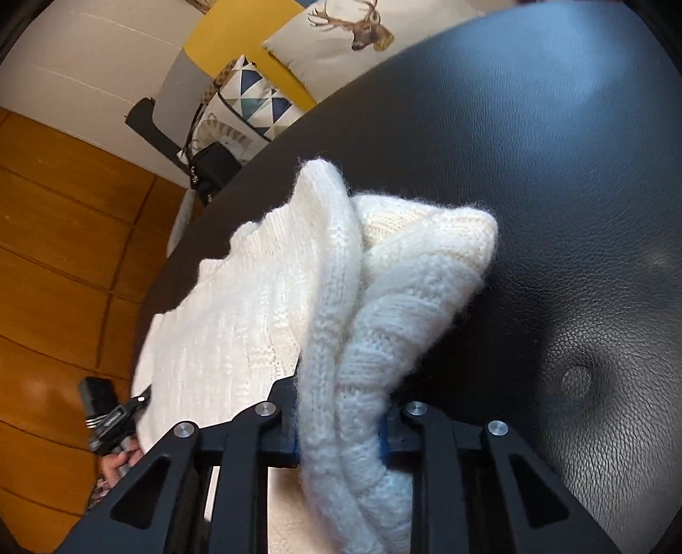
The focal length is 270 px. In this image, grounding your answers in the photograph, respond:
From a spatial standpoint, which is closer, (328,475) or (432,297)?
(328,475)

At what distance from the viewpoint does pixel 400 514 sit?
0.06m

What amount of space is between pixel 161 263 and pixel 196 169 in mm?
745

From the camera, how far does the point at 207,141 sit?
2.450 ft

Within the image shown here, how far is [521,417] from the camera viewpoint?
0.08 meters

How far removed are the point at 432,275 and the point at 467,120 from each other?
12.6 centimetres

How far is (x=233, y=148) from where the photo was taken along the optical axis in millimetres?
757

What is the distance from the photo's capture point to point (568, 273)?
8.3cm

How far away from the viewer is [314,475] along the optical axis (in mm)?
65

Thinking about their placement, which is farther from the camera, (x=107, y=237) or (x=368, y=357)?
(x=107, y=237)

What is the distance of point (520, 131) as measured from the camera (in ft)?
0.37

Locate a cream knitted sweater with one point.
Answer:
(262, 311)

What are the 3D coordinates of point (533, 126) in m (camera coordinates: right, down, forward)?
(0.110, -0.088, 0.108)

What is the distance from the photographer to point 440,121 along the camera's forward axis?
15.7 cm

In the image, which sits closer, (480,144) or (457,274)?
(457,274)

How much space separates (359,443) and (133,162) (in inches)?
72.93

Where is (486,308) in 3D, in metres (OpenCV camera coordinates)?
(0.064, 0.013, 0.106)

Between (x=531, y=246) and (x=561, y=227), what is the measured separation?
18mm
